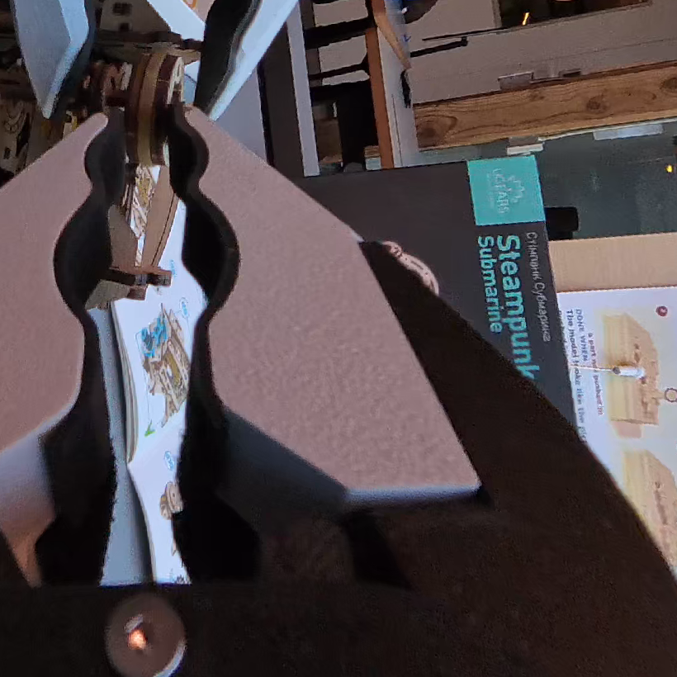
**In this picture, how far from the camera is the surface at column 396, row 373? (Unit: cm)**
Maybe 8.4 cm.

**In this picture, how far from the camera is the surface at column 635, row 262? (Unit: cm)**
Maybe 52.0 cm.

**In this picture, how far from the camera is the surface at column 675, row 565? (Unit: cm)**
Maybe 54.2 cm.

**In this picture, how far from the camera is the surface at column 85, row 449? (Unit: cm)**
Maybe 7.6 cm.

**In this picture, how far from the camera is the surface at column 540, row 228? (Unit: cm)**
Maybe 44.4 cm.

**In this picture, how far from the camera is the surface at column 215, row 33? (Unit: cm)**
Maybe 14.4 cm.

